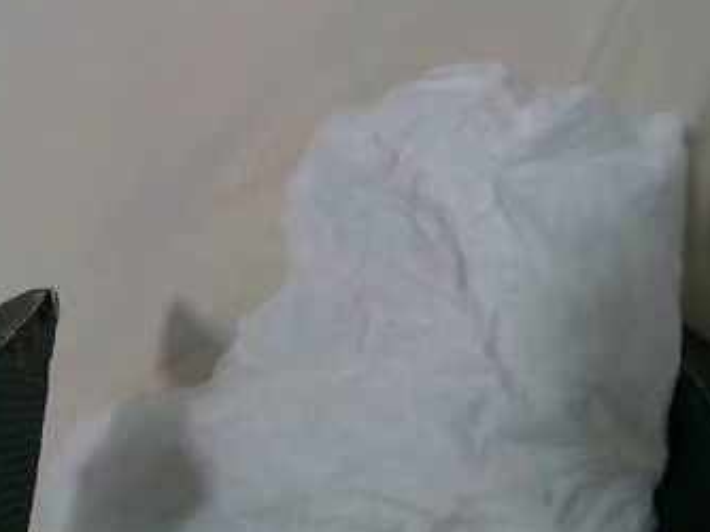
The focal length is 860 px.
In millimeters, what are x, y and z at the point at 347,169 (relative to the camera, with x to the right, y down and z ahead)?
(-1, -11, 96)

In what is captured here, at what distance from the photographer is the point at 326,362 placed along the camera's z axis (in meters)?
0.091

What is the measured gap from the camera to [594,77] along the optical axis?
0.099 metres

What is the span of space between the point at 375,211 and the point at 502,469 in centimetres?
3.0

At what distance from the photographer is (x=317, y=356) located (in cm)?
9.2

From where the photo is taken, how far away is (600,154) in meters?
0.080

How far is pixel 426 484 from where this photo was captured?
0.261 ft

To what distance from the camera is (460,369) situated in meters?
0.080

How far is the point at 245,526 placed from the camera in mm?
88

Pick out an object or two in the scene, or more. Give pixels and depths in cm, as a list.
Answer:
- tissue (460, 388): 8.0 cm

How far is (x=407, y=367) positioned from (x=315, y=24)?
5.8 centimetres

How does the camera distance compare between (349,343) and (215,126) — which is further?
(215,126)

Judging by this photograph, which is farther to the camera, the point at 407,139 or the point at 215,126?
the point at 215,126

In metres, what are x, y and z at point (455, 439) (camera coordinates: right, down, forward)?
(0.009, 0.015, 0.079)

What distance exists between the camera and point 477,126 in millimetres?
87

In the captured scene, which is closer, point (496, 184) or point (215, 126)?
point (496, 184)
